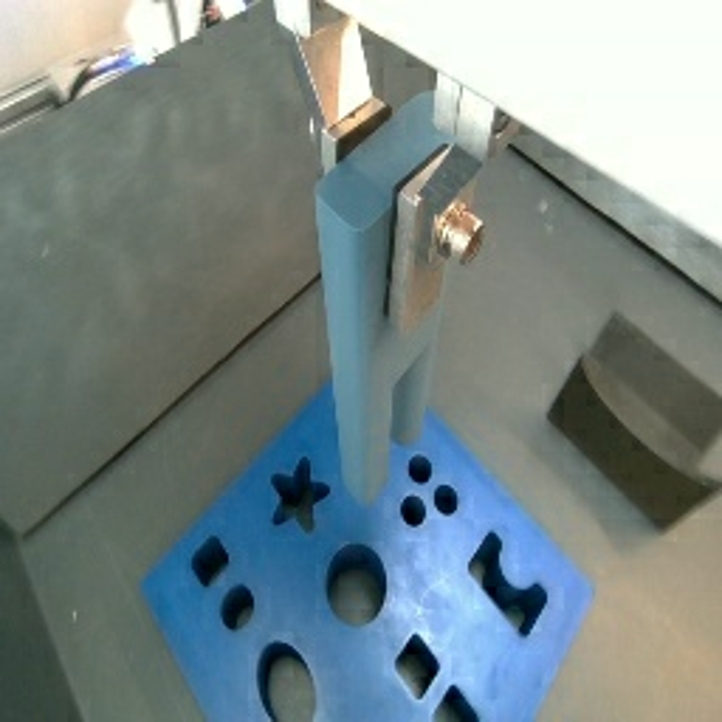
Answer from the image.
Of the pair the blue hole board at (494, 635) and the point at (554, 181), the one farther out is the point at (554, 181).
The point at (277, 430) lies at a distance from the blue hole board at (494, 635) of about 22.6 cm.
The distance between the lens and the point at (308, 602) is 30.7 cm.
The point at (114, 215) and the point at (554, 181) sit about 52.1 cm from each other.
